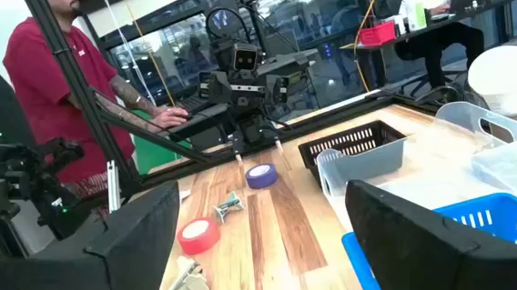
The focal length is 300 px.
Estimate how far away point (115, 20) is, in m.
3.464
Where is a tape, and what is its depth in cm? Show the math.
Pixel: (198, 236)
Edges: (180, 245), (218, 226)
Size in pixels = √((218 - 180)² + (245 - 226)²) = 42 px
Real size ≈ 6.3 cm
Depth = focal length · real size / size in pixels = 300 · 6.3 / 42 = 45.0 cm
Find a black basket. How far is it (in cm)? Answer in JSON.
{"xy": [354, 141], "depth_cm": 53.8}
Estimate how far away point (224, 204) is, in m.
0.526
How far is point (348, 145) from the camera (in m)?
0.540
